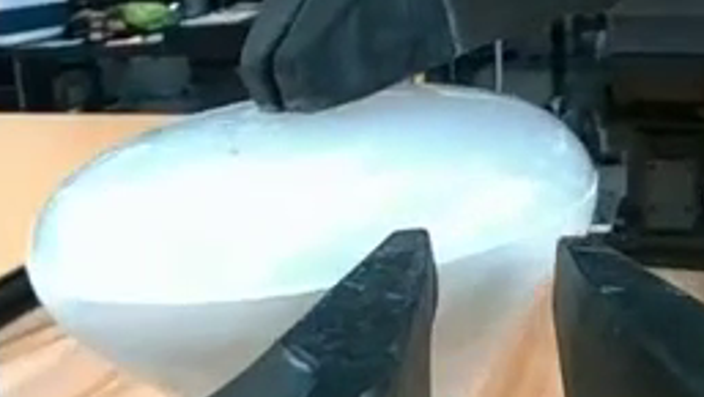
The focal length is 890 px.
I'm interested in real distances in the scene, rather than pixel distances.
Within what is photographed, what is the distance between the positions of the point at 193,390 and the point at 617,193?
493 mm

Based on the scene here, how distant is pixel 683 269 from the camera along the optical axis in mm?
523

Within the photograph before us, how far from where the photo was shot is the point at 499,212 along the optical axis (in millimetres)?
134

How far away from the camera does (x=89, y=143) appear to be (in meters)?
1.00

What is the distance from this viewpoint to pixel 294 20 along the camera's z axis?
0.442 ft

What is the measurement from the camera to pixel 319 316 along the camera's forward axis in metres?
0.08

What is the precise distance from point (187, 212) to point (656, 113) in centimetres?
42.5

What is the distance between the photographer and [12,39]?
221.2 cm

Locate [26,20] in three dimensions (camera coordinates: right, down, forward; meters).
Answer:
(-0.816, -0.449, 2.229)

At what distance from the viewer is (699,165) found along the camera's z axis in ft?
1.71

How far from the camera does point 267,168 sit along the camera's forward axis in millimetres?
143

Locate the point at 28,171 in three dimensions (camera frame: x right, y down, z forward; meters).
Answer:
(-0.326, -0.029, 0.911)

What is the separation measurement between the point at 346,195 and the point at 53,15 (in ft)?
7.62

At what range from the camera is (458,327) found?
13.2 centimetres

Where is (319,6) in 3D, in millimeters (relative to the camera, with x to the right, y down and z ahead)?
(-5, -29, 134)
